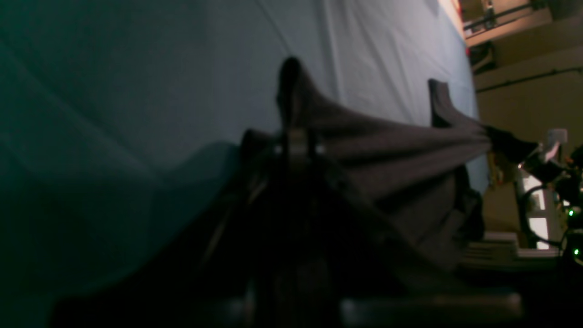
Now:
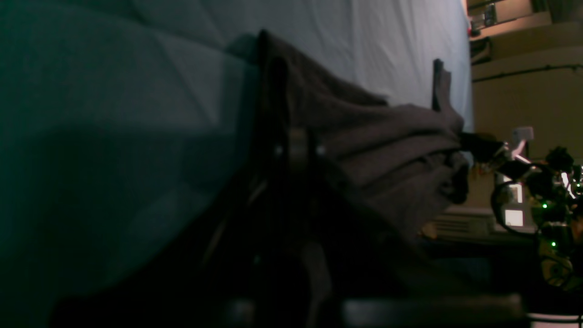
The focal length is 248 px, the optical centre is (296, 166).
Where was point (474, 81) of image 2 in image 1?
[479, 91]
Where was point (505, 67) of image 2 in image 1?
[510, 74]
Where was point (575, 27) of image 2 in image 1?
[578, 24]
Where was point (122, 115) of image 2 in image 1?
out of view
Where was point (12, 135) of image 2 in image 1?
out of view
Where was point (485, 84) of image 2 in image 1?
[491, 93]
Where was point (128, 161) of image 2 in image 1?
out of view
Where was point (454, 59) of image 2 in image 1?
[454, 90]
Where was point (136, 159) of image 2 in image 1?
out of view
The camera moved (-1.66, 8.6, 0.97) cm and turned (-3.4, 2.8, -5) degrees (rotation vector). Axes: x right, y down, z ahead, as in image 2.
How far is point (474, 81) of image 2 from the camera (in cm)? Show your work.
In image 1: (479, 91)
Lens distortion: small
Without the rotation = (479, 91) rotated by (3.4, -2.8, 5) degrees = (470, 93)
Disparity in y = 93 - 81 = 12 px
Pixels from centre = 93 - 166 = -73 px
Depth = (focal length * move down - pixels from centre * move ahead) / disparity = (248 * 8.6 - (-73) * 0.97) / 12 = (2132.8 - (-70.81)) / 12 = 2203.61 / 12 = 183.6 cm
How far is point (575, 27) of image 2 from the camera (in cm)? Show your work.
In image 1: (578, 24)
Lens distortion: too large to triangulate
Depth by eye ~ 207.8 cm
